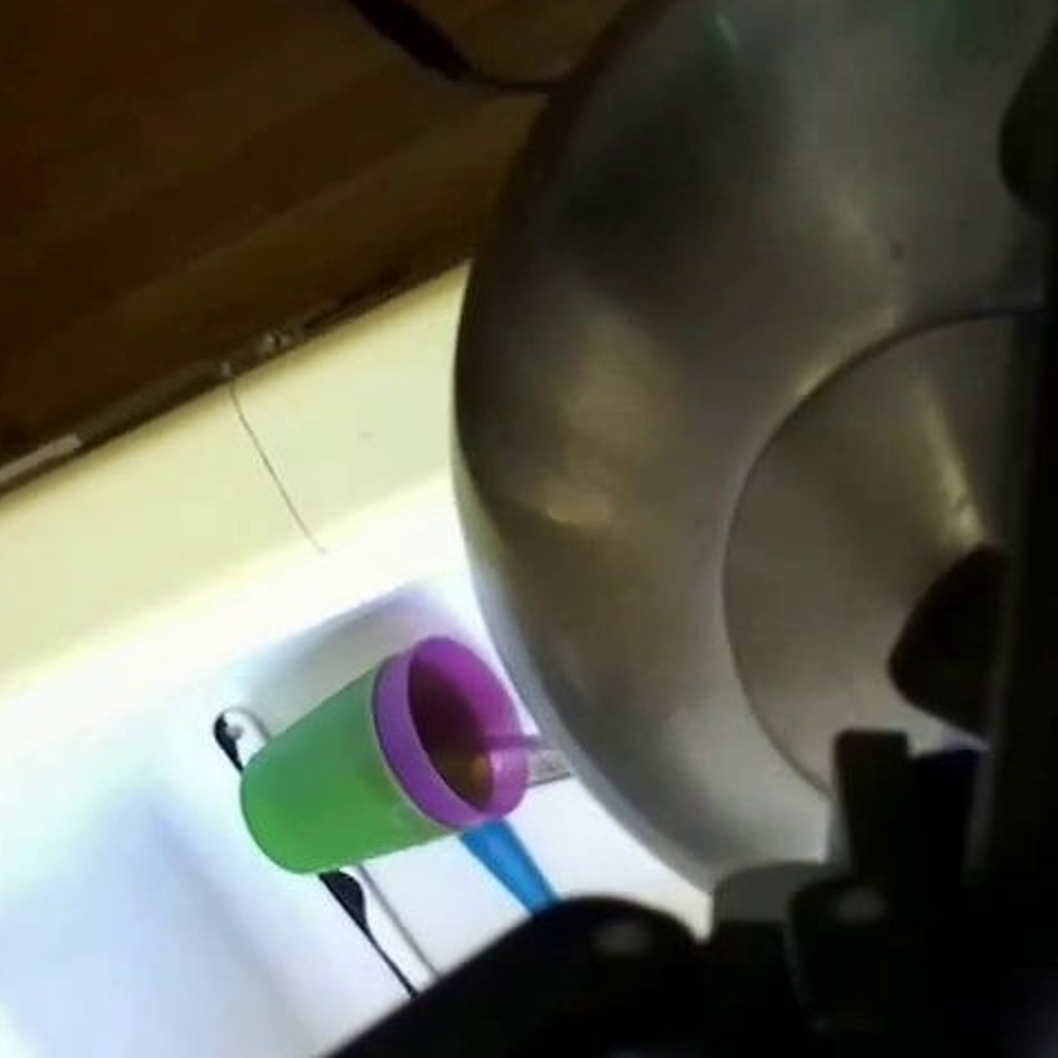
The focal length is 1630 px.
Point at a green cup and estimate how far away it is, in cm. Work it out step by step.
Position in the image: (393, 768)
Opposite edges: (352, 682), (407, 846)
Size in pixels = √((407 - 352)² + (846 - 682)²) = 173 px
Physical size ≈ 6.7 cm
Depth = focal length · physical size / size in pixels = 1630 · 6.7 / 173 = 63.1 cm
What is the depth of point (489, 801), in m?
0.644
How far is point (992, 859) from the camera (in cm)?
12.1
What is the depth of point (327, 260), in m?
1.358
